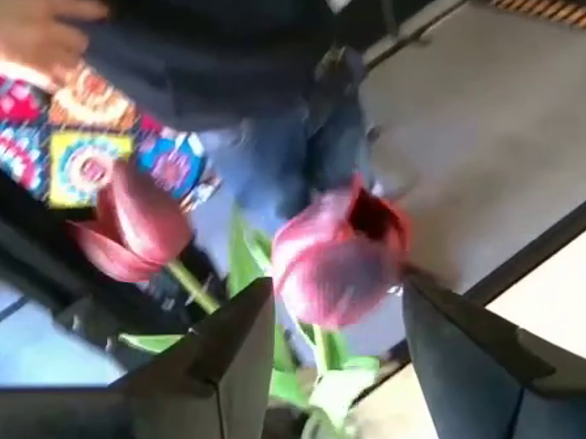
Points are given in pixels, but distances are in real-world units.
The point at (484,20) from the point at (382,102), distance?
Roughly 0.75 m.
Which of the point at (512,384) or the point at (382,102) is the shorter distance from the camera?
The point at (512,384).
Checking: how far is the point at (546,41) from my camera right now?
Roughly 1.94 m.
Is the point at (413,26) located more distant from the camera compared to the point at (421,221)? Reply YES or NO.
YES.
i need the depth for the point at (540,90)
Roughly 1.75 m.
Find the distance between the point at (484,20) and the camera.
Roughly 2.23 m.
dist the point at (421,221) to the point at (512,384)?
Roughly 1.57 m.
